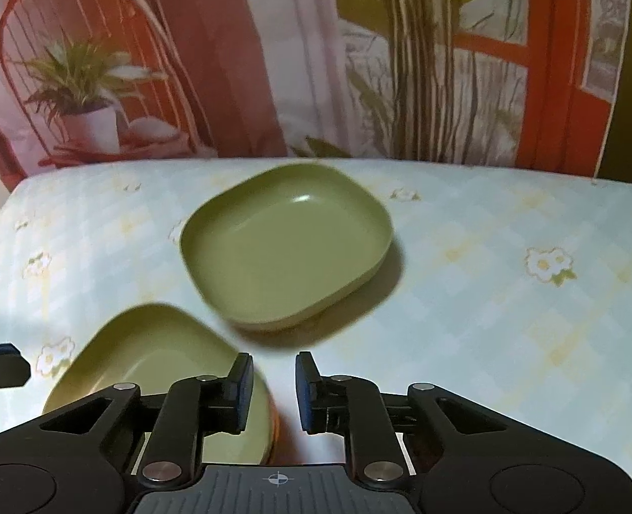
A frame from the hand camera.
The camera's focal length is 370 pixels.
(1) please estimate depth for the surface at (256, 206)
In m, please. Digits only.
Solution: 0.324
(2) What's the camera's distance to the surface at (575, 416) in m? Digits only.
Solution: 0.176
(3) What's the distance from my viewpoint to the surface at (545, 168) in m? Digits only.
Solution: 0.359
(4) How far is the surface at (256, 206) away from the surface at (575, 416) in m? Digits only.
Solution: 0.295
